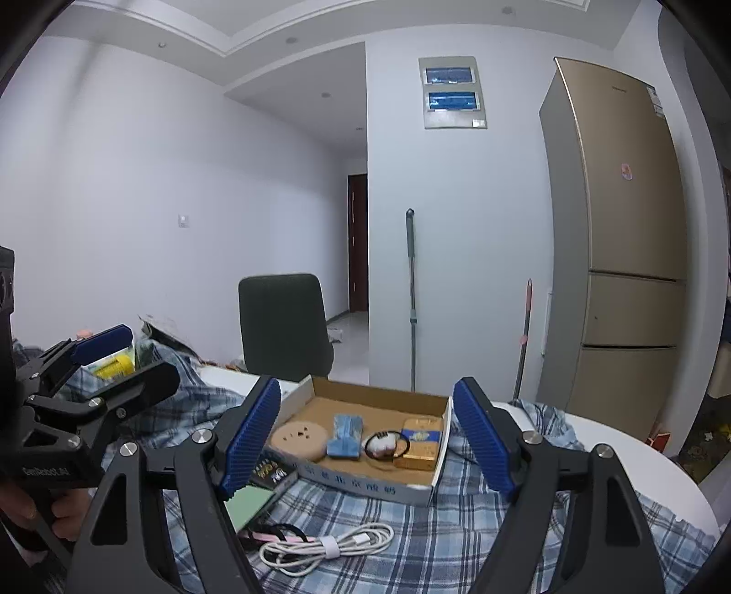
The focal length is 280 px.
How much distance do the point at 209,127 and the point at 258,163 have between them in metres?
0.687

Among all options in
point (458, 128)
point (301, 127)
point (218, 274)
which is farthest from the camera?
point (301, 127)

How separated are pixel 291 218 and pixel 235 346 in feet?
4.889

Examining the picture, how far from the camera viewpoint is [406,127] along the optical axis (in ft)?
4.162

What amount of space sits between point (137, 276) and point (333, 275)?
2.833m

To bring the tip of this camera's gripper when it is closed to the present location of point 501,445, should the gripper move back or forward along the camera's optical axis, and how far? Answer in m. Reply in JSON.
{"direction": "back", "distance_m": 0.049}

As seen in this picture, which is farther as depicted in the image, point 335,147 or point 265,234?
point 335,147

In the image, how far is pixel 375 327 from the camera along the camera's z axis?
153.1 centimetres

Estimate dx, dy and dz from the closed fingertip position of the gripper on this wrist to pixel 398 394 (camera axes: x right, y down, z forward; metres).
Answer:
(0.052, 0.103, 0.295)

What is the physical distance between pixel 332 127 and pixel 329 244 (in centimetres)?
158.7

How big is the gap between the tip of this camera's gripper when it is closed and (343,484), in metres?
0.214

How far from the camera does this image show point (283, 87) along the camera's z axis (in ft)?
5.854

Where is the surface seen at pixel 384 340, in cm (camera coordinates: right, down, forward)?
(11.3, 19.3, 152.5)

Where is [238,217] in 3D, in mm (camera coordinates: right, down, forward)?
(-1071, -747, 2148)

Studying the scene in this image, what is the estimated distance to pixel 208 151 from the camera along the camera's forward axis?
1680 millimetres

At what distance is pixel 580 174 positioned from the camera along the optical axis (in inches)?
26.28

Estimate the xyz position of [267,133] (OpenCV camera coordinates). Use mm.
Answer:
(-957, -1699, 2288)

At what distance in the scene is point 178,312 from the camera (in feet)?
5.429

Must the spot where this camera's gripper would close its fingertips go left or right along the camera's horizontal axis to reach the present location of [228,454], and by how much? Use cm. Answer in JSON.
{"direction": "left", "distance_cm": 4.5}

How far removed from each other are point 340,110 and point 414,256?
6.801 feet

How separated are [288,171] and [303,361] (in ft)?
7.668

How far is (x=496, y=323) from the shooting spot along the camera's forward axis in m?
1.298

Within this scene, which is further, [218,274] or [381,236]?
[218,274]

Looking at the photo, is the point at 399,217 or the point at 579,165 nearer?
the point at 579,165

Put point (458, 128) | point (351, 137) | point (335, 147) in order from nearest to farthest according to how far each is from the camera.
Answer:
point (458, 128), point (351, 137), point (335, 147)

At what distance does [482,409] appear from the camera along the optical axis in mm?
99

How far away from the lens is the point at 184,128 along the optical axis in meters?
1.408
